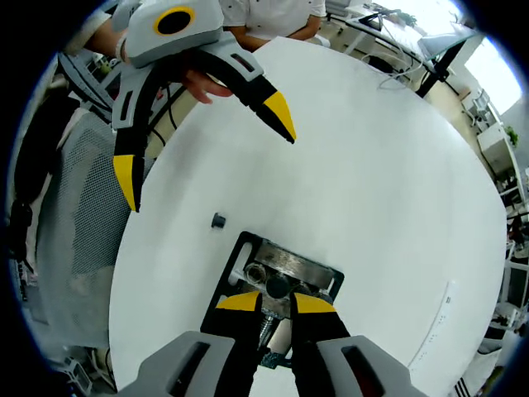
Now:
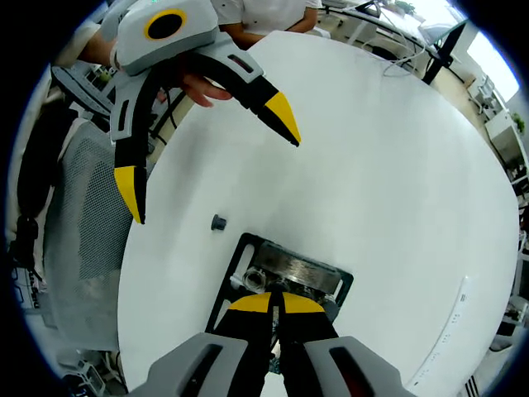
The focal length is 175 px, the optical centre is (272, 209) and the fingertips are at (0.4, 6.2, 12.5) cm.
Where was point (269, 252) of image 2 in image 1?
[269, 249]
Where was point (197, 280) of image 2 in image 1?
[194, 276]
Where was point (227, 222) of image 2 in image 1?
[226, 220]
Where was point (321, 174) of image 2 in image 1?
[314, 176]
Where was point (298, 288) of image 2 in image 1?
[295, 283]
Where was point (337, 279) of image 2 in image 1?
[330, 276]
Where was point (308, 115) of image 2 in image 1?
[305, 118]
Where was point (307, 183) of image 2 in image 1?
[302, 183]
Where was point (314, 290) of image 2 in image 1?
[309, 285]
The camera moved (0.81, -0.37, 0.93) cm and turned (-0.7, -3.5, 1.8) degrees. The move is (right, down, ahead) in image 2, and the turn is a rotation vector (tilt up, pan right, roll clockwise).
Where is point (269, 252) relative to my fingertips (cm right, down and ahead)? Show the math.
Same point in image 1: (269, 249)
Lens distortion: too large to triangulate
Depth by eye: about 14.7 cm
Right of the camera = (x - centre x) * depth / focal length = (269 - 272) * 14.7 / 175 = -0.3 cm
Down from the camera = (y - centre y) * depth / focal length = (252 - 209) * 14.7 / 175 = 3.6 cm
Offset = (right, down, depth) - fingertips = (-0.3, 3.6, 14.7) - (0.4, 6.2, 12.5) = (-0.7, -2.6, 2.2) cm
Between the fingers? no
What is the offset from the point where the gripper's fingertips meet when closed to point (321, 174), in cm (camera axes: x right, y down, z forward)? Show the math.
Same point in image 1: (314, 176)
Lens distortion: small
With the camera's turn undone = (314, 176) rotated by (0.7, 3.5, -1.8) degrees = (324, 172)
Parallax in x = 324 - 321 = 3 px, too small to triangulate
Depth by eye: about 20.7 cm
Right of the camera: about 6.0 cm
Down from the camera: about -4.2 cm
Offset = (right, down, depth) - fingertips = (6.0, -4.2, 20.7) - (0.4, 6.2, 12.5) = (5.6, -10.4, 8.2) cm
Between the fingers? no
